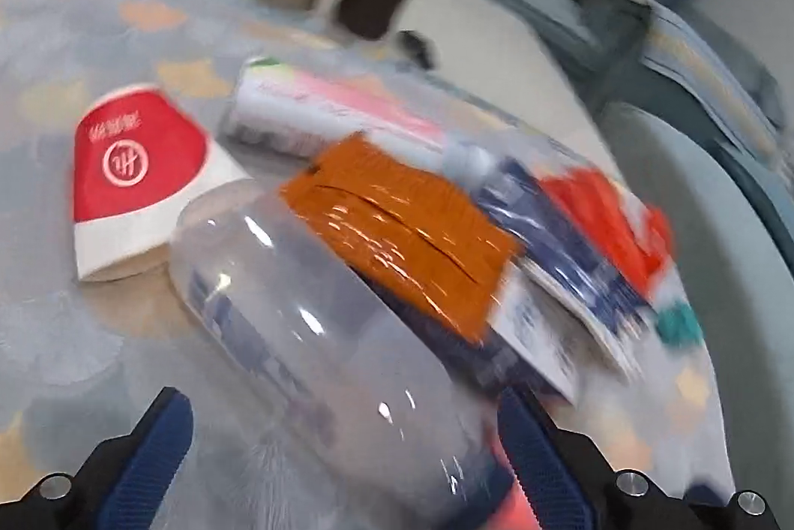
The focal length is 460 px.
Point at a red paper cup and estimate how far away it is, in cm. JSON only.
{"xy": [133, 179], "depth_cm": 17.6}
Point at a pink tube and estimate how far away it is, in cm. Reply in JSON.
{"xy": [346, 116], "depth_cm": 24.6}
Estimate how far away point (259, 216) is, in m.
0.17
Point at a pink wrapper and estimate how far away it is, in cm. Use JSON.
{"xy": [514, 513], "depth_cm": 17.0}
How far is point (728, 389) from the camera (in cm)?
53.2
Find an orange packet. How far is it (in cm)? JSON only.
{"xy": [407, 224], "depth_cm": 20.9}
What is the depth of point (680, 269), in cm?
70.5
